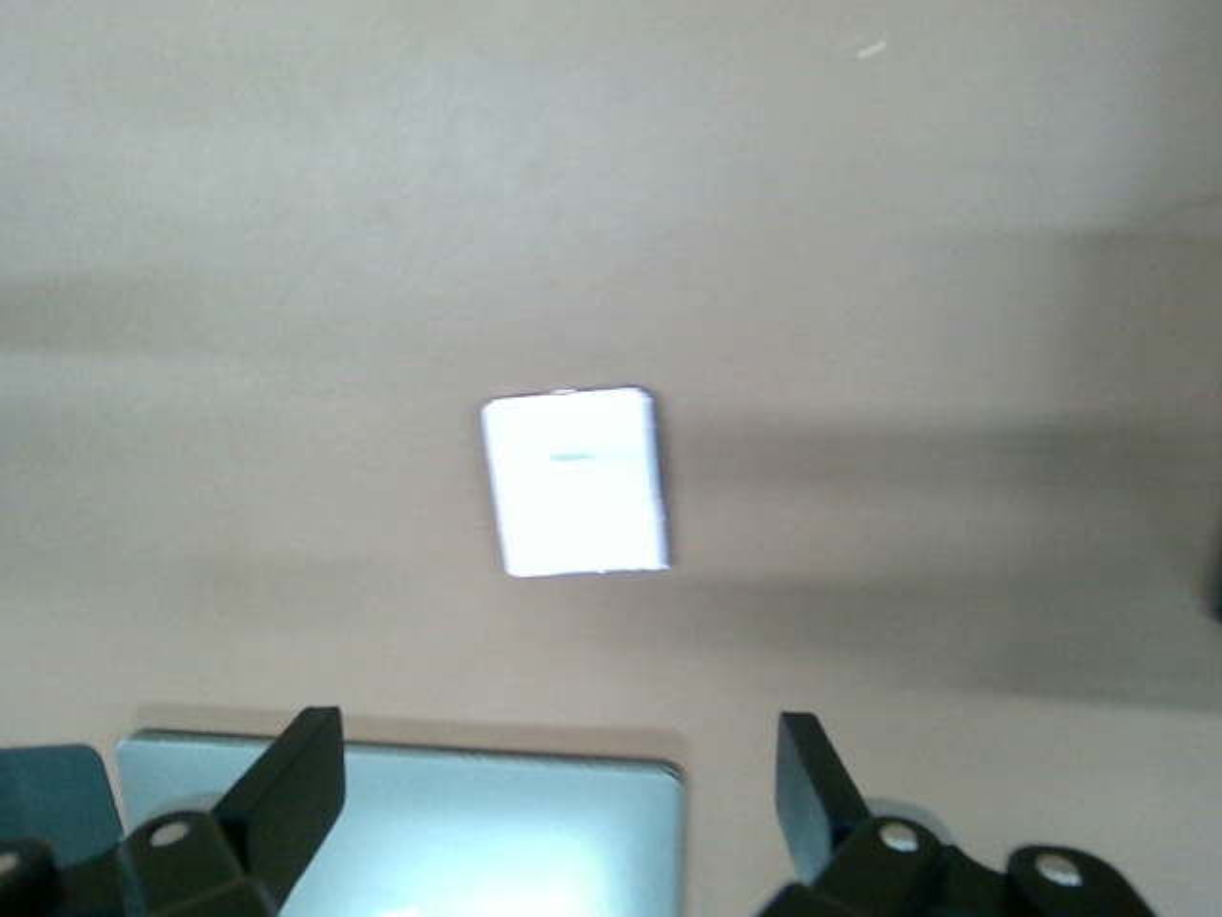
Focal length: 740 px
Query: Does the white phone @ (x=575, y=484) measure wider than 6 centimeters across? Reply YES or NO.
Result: YES
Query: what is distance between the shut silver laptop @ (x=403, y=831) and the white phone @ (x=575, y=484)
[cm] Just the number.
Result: 21.6
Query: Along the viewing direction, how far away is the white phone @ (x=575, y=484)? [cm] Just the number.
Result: 35.2
